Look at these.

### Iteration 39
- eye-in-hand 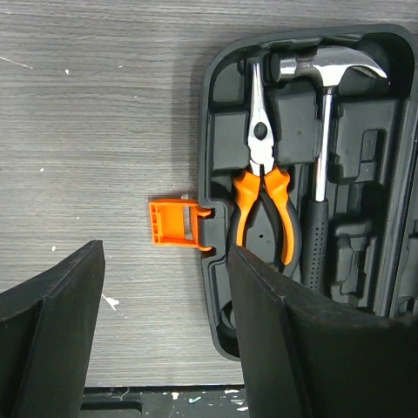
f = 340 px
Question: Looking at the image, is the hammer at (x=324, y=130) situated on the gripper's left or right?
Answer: For the hammer at (x=324, y=130), it's right.

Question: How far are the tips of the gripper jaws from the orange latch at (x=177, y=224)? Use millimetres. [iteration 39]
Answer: About 120 millimetres from the orange latch at (x=177, y=224).


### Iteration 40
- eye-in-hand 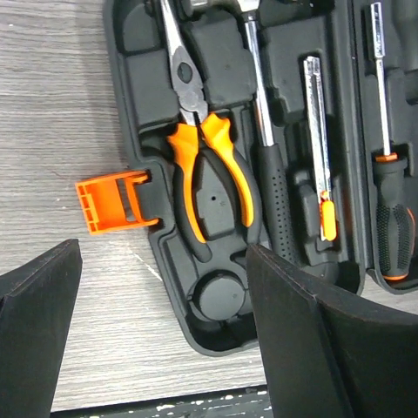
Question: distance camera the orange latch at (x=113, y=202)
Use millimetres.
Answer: About 228 millimetres.

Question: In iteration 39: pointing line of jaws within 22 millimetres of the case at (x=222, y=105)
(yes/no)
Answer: No.

